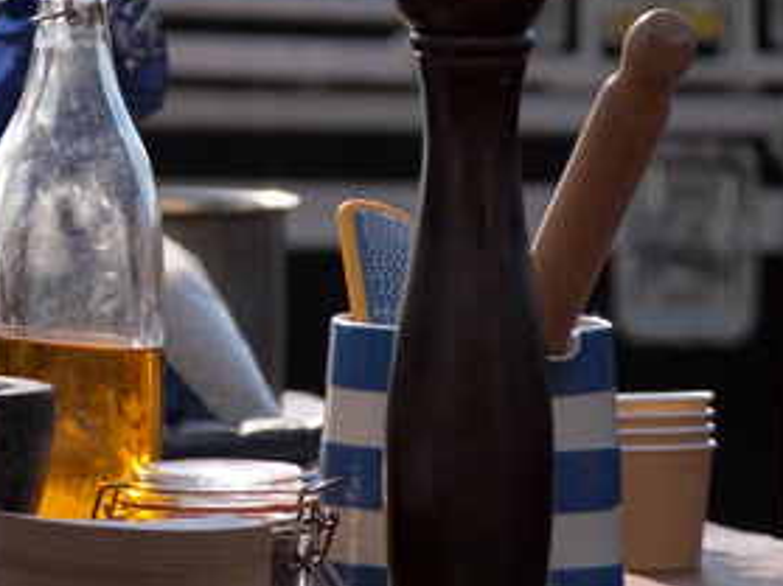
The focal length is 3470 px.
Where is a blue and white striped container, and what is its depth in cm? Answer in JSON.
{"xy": [573, 483], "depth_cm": 179.7}
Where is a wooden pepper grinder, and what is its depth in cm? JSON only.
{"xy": [470, 312], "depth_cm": 167.5}
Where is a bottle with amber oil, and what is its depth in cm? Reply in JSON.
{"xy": [74, 228], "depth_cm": 186.7}
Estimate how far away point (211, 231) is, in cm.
257.2
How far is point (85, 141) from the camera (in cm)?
188.3
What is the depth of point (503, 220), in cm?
168.3
